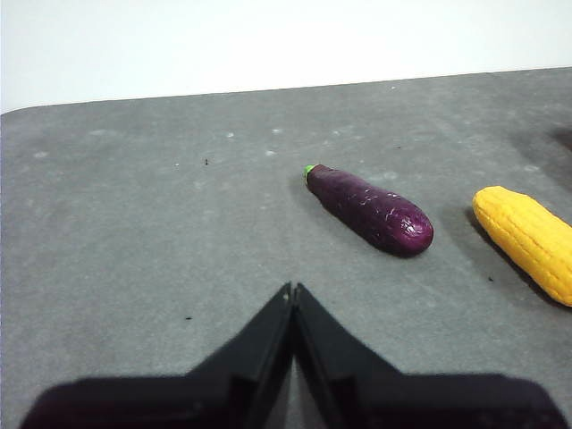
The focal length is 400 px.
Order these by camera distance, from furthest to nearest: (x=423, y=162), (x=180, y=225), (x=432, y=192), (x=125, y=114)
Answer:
(x=125, y=114)
(x=423, y=162)
(x=432, y=192)
(x=180, y=225)

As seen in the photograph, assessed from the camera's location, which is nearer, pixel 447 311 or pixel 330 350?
pixel 330 350

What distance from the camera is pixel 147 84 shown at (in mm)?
678

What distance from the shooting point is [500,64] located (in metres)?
0.742

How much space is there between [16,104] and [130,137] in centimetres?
27.4

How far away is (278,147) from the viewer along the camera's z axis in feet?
1.668

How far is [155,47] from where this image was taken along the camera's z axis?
0.649 m

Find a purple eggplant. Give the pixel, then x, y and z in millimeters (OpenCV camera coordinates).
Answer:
[371, 210], at (63, -4, 325)

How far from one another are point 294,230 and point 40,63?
1.796 ft

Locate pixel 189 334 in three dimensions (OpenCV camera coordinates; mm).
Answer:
(-67, 77, 263)

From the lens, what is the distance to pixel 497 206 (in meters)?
0.324

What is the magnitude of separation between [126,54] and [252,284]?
0.521 meters

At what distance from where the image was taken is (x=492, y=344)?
9.87 inches

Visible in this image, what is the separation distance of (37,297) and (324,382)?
29.2 centimetres

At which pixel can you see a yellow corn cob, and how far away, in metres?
(527,239), 0.287 metres

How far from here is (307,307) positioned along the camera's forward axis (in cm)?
11.1

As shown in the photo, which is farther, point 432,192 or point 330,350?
point 432,192

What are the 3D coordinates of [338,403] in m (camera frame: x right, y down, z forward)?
(0.008, 0.031, 0.068)

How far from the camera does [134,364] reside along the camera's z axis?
0.245 metres
